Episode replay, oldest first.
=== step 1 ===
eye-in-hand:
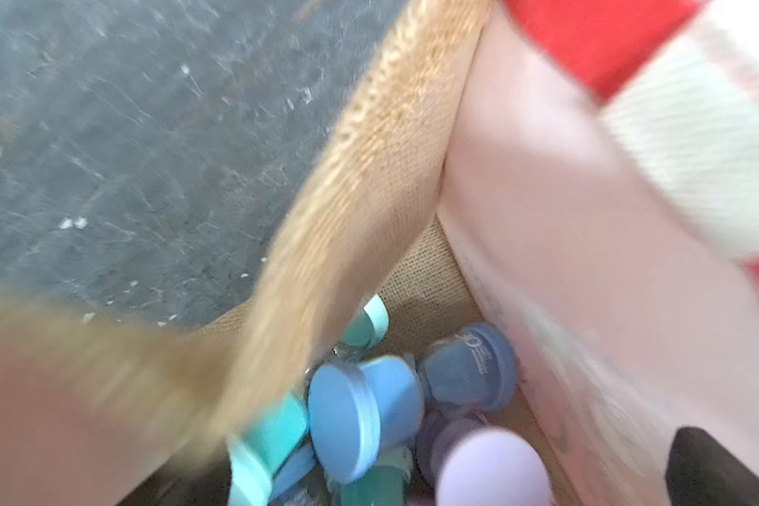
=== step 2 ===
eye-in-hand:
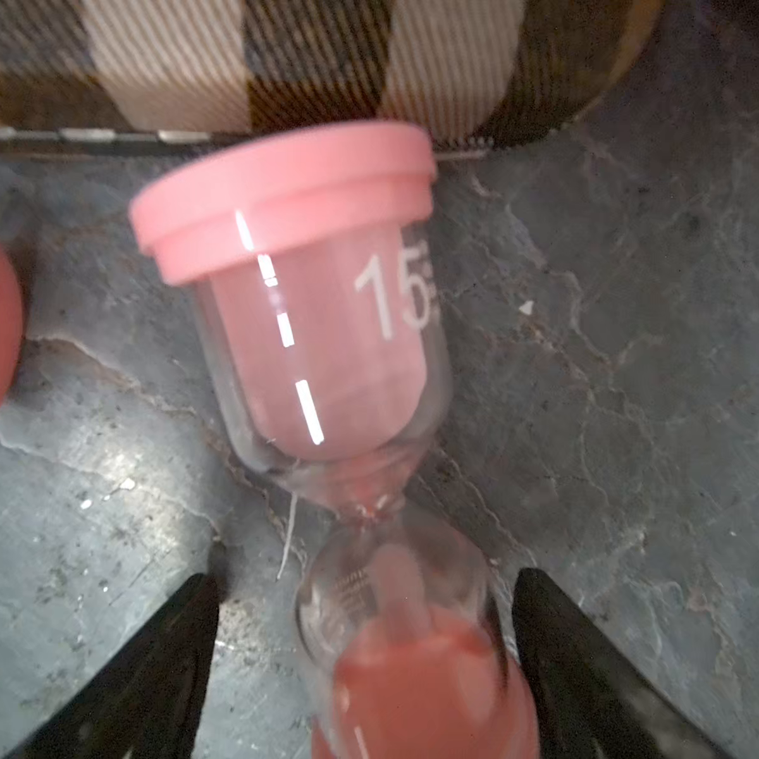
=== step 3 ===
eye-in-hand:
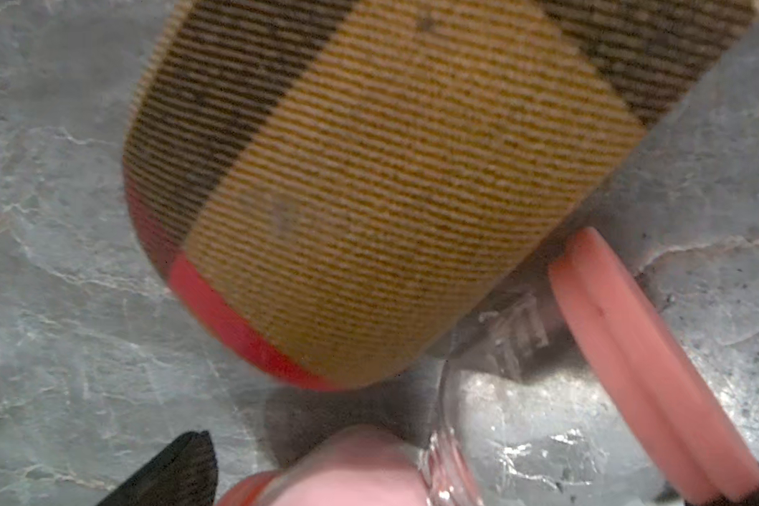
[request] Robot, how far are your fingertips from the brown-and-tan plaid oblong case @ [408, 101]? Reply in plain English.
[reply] approx 72 millimetres
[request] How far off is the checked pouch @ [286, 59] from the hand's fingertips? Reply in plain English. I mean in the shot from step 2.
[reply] 96 millimetres from the fingertips.
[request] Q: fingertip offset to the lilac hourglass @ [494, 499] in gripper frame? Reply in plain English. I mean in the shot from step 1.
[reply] 17 millimetres to the right, 86 millimetres down and 48 millimetres forward from the fingertips.
